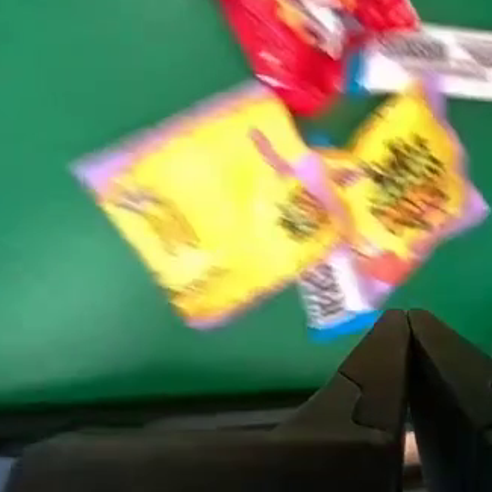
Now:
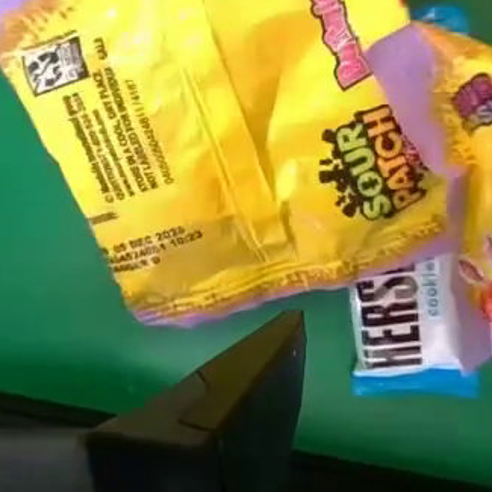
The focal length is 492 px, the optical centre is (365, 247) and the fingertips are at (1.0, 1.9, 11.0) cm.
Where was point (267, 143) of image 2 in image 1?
[250, 215]
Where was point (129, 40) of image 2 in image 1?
[169, 180]
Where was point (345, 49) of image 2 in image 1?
[278, 164]
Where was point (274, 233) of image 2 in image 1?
[262, 260]
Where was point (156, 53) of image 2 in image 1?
[184, 184]
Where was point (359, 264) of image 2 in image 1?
[302, 263]
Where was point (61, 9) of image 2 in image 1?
[133, 173]
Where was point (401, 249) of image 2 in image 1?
[324, 252]
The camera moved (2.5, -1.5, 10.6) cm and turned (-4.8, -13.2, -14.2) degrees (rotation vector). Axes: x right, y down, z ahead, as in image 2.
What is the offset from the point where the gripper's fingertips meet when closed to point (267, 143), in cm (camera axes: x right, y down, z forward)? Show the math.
Same point in image 1: (250, 215)
Lens distortion: small
With the camera's turn undone = (250, 215) rotated by (4.8, 13.2, 14.2) degrees = (380, 162)
Disparity in x = 380 - 267 = 113 px
Pixels from centre = 380 - 365 = 15 px
Depth = (focal length × move right - pixels from centre × move ahead) / disparity = (492 × 2.5 - 15 × 10.6) / 113 = (1230 - 159) / 113 = 1071 / 113 = 9.5 cm
Right of the camera = (x - centre x) × depth / focal length = (267 - 365) × 9.5 / 492 = -1.9 cm
Down from the camera = (y - centre y) × depth / focal length = (143 - 247) × 9.5 / 492 = -2.0 cm
From the fingertips = (right, down, depth) - fingertips = (-1.9, -2.0, 9.5) - (1.0, 1.9, 11.0) = (-2.9, -3.9, -1.5) cm
Between the fingers? no
